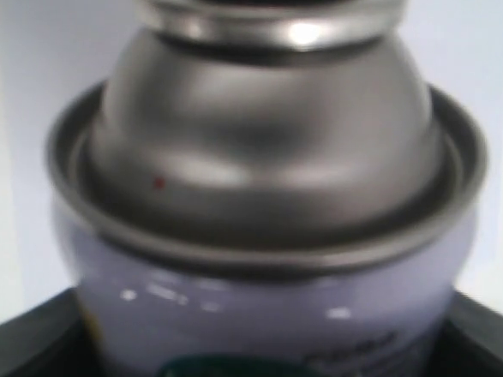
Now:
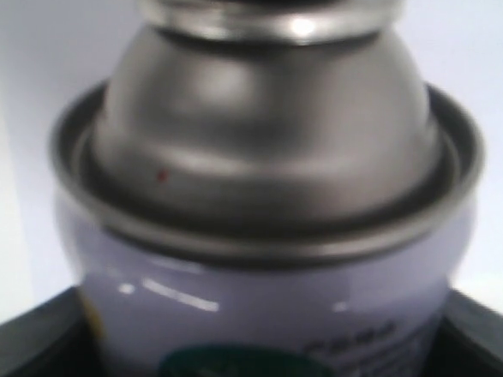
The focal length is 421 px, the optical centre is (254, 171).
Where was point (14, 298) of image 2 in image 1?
[3, 301]
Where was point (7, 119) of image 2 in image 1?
[3, 137]
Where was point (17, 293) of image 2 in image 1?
[5, 296]
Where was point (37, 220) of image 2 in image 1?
[26, 228]
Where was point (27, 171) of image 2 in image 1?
[20, 184]
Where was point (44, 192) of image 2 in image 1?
[34, 202]
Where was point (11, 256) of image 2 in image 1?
[1, 262]
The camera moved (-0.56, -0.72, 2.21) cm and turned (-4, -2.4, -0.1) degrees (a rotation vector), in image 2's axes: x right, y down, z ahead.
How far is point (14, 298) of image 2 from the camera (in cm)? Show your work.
Match in image 1: (3, 301)
Lens distortion: small
Without the rotation = (3, 301) rotated by (4, 2.4, 0.1) degrees = (30, 266)
Parallax in y = 266 - 298 = -32 px
Pixels from centre = 266 - 171 = 95 px
Depth = (focal length * move down - pixels from centre * move ahead) / parallax = (421 * (-0.72) - 95 * 2.21) / (-32) = (-303.12 - 209.95) / (-32) = -513.07 / (-32) = 16.0 cm
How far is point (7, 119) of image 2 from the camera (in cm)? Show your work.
Match in image 1: (3, 137)
Lens distortion: small
Without the rotation = (3, 137) rotated by (4, 2.4, 0.1) degrees = (25, 108)
Parallax in x = 25 - 7 = 18 px
Pixels from centre = 25 - 254 = -229 px
Depth = (focal length * move right - pixels from centre * move ahead) / parallax = (421 * (-0.56) - (-229) * 2.21) / 18 = (-235.76 - (-506.09)) / 18 = 270.33 / 18 = 15.0 cm
